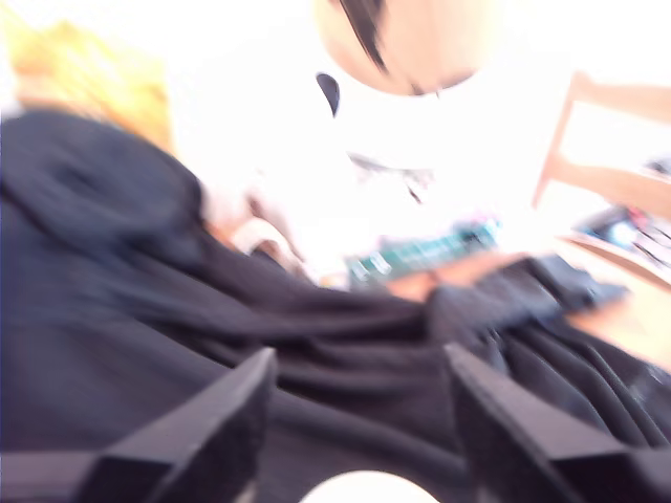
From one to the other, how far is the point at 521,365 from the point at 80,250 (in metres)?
0.357

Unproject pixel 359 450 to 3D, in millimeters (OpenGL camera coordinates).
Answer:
(14, -143, -339)

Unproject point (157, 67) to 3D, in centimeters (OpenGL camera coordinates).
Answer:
(-15.6, 15.7, -41.2)

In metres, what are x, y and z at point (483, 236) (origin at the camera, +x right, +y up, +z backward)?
(0.186, 0.017, -0.611)

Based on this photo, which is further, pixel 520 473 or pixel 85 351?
pixel 85 351

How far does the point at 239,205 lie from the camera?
19.32 inches

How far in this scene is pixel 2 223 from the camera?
328 millimetres

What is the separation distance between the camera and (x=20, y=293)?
33.5cm

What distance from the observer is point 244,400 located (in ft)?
0.348

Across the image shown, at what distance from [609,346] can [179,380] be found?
35.8 centimetres

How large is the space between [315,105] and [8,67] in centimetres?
26.8

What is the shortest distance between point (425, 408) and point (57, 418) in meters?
0.260

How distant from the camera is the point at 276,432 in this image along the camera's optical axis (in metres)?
0.345

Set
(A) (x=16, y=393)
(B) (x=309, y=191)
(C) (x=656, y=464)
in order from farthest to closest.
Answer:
(B) (x=309, y=191) → (A) (x=16, y=393) → (C) (x=656, y=464)

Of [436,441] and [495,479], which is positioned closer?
[495,479]

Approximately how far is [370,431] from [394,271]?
233 millimetres

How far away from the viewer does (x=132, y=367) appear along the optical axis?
353 mm

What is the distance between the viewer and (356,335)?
418mm

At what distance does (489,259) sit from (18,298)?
19.03 inches

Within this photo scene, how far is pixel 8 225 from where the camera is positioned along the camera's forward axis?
33.1cm

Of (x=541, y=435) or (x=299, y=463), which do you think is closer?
(x=541, y=435)

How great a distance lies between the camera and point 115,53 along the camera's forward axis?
1.333ft

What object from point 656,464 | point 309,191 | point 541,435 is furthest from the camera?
point 309,191
